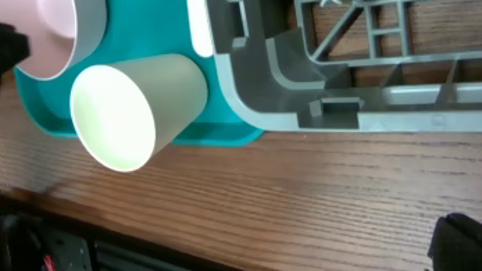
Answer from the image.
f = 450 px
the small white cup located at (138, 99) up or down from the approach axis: down
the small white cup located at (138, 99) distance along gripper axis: 185mm
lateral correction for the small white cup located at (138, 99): left 53mm
